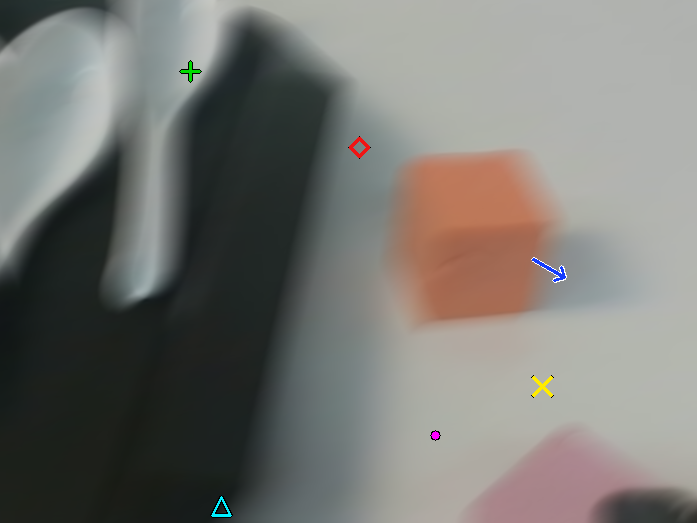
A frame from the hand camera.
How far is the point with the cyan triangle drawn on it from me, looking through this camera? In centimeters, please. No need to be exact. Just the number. 25
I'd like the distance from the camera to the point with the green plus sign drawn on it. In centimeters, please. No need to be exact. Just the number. 40
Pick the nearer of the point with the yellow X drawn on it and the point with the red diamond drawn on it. point with the yellow X drawn on it
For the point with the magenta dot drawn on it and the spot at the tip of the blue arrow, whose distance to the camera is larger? spot at the tip of the blue arrow
